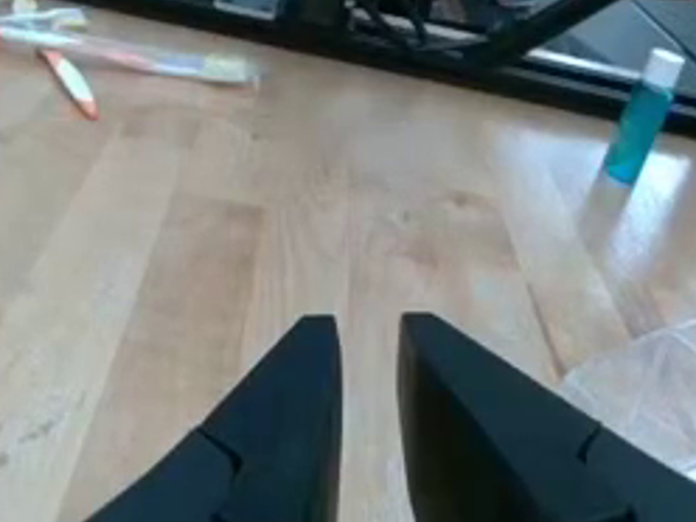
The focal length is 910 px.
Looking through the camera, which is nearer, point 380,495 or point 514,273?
point 380,495

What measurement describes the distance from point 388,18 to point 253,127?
254mm

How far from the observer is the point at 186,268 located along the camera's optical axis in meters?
0.416

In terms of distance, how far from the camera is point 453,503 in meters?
0.087

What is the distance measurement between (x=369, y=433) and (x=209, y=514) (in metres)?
0.294

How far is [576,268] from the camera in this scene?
51.3 centimetres

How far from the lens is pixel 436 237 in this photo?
50.5 centimetres

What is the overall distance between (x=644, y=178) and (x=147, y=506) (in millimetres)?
646

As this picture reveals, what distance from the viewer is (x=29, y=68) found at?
56.9 centimetres

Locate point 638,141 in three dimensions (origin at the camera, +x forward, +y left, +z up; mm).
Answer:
(636, -198, 83)

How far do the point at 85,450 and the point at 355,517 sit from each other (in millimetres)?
93

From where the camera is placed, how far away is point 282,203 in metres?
0.494

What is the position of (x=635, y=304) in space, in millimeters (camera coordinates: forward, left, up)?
(493, -150, -22)

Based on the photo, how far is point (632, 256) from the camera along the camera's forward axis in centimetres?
54.5

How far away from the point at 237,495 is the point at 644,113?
612 mm

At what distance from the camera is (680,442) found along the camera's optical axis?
397 mm

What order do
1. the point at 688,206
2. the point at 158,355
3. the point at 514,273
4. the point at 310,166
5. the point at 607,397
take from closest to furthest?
1. the point at 158,355
2. the point at 607,397
3. the point at 514,273
4. the point at 310,166
5. the point at 688,206

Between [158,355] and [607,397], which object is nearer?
[158,355]

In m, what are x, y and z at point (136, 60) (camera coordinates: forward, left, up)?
(0.612, 0.147, 0.139)

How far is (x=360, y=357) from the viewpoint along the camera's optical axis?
392 millimetres

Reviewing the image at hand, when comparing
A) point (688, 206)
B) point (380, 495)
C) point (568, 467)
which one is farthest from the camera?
point (688, 206)

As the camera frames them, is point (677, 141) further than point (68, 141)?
Yes

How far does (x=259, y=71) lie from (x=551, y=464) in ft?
2.025
